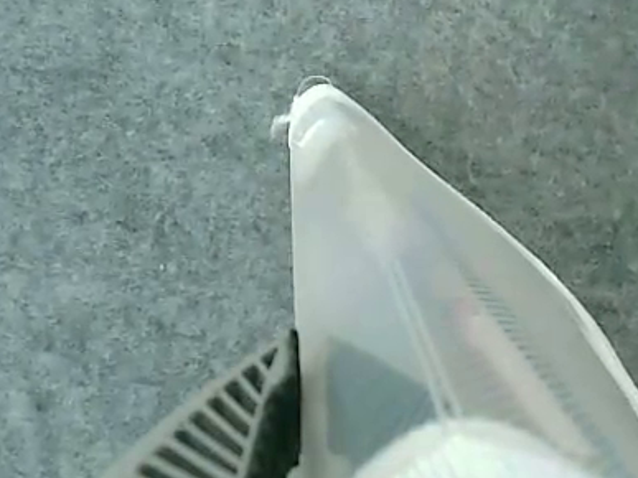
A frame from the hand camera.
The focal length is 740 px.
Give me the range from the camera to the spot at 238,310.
28.0 cm
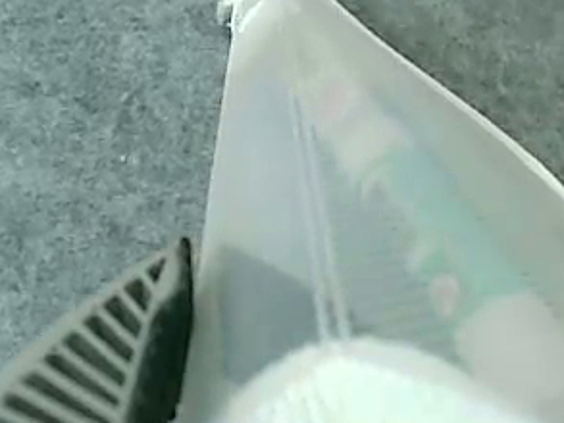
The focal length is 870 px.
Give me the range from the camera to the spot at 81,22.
25.8 cm
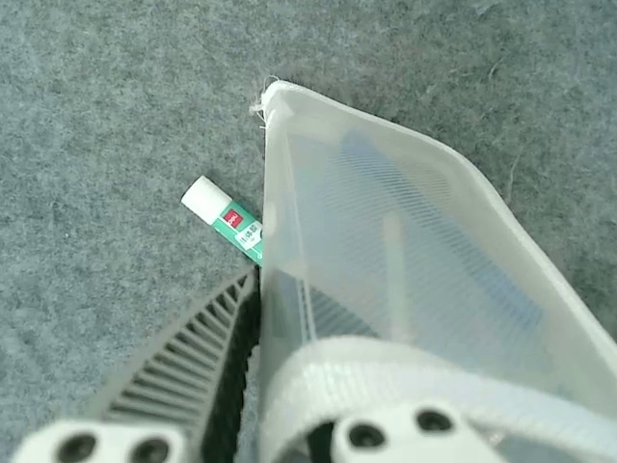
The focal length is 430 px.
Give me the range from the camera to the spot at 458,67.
26.3 cm
